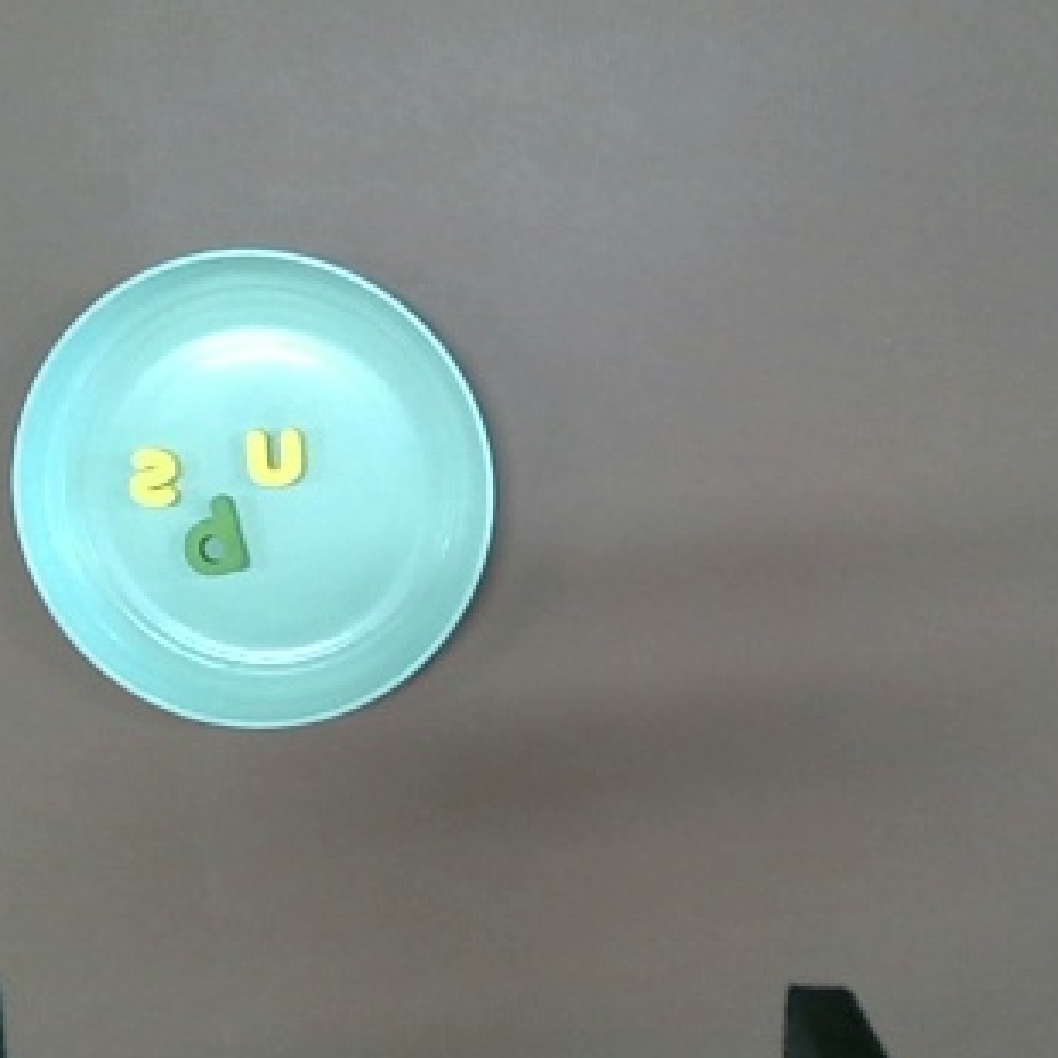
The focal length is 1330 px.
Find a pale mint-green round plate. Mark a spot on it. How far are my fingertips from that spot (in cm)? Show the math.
Where the fingertips would meet: at (407, 1018), depth ~ 16.4 cm
Pale mint-green round plate: at (255, 463), depth ~ 56.0 cm
Ahead = object depth - fingertip depth = 56.0 - 16.4 = 39.6 cm
Right of the fingertips ~ -9.0 cm
Down from the fingertips ~ -9.0 cm
Straight-line distance = sqrt(ahead**2 + right**2 + down**2) = sqrt(39.6**2 + (-9.0)**2 + (-9.0)**2) = 41.6 cm
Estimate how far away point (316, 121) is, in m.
0.544
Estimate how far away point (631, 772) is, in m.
0.583
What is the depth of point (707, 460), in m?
0.561
